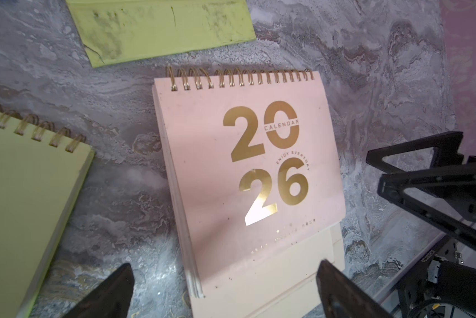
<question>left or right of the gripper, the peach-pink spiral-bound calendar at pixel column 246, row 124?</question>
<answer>Right</answer>
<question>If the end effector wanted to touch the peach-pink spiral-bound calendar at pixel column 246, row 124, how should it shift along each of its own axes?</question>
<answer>Right: 0.015 m, up: 0.050 m, forward: 0.075 m</answer>
